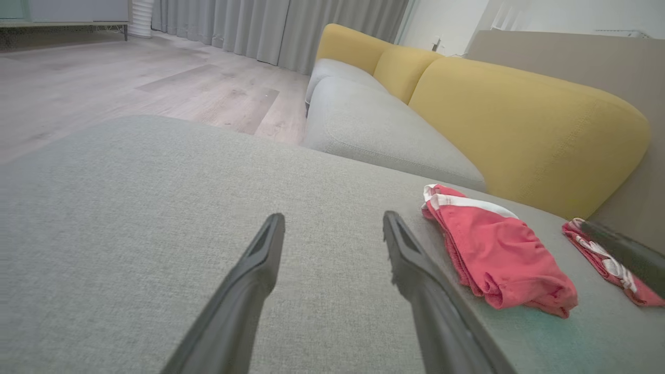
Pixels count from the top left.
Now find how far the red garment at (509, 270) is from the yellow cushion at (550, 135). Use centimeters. ~64.7 centimetres
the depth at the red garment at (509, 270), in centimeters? Around 26.3 centimetres.
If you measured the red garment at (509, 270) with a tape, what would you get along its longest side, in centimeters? Looks like 20.0 centimetres.
